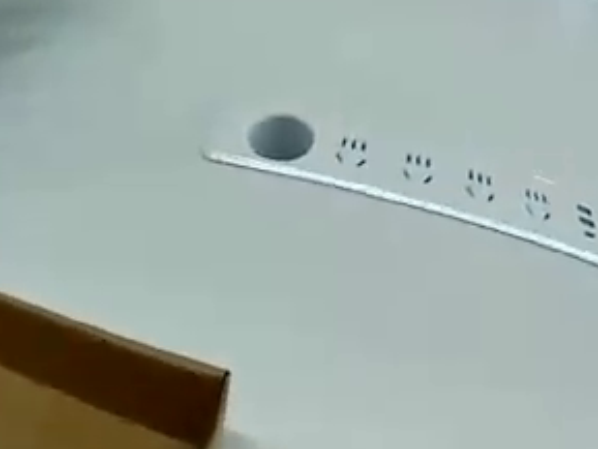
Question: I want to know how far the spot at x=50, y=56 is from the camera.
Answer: About 0.356 m from the camera.

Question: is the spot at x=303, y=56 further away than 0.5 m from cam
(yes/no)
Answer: no

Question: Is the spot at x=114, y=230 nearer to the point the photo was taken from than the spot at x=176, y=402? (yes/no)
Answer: no

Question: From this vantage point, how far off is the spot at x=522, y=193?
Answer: Its depth is about 0.264 m.

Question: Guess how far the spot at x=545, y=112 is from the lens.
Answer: Approximately 0.322 m.

